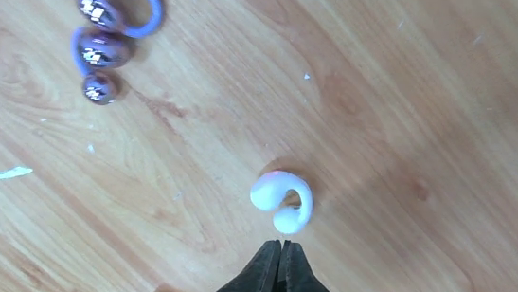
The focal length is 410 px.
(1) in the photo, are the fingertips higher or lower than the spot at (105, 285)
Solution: higher
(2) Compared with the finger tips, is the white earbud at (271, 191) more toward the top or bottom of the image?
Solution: top
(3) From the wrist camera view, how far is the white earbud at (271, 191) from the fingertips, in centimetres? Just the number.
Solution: 3.0
